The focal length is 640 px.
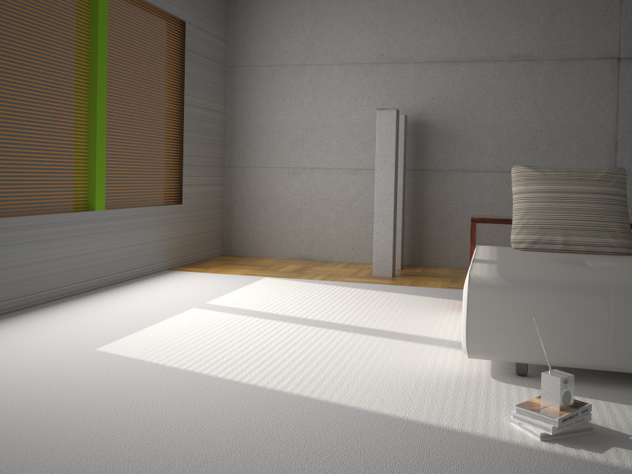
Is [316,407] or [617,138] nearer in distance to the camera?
[316,407]

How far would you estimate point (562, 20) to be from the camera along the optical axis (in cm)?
667

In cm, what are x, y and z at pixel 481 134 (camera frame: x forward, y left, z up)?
(701, -183, 114)

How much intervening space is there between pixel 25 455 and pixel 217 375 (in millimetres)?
1067

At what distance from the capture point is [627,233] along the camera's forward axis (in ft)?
13.9

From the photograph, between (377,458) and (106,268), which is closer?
(377,458)

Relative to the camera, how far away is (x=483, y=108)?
6977 mm

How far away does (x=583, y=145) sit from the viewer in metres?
6.73

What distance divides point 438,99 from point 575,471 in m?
5.40

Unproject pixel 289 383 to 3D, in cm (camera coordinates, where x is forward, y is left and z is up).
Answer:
(315, 12, -70)

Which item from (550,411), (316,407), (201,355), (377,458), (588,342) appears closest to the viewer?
(377,458)

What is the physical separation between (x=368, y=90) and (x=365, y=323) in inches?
145

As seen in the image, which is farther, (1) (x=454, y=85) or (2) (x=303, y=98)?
(2) (x=303, y=98)

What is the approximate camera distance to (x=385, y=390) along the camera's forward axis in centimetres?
307

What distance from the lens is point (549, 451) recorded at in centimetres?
243

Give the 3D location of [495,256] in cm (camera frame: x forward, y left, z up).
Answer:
(402, -113, -12)

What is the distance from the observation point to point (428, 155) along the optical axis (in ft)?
23.6

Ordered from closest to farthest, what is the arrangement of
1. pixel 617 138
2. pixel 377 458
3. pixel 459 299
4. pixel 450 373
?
1. pixel 377 458
2. pixel 450 373
3. pixel 459 299
4. pixel 617 138

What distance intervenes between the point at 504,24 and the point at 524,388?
491 centimetres

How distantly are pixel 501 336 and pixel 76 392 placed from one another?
203cm

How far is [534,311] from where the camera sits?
319cm

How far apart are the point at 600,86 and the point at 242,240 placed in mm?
4406

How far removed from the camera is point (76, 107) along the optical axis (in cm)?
518
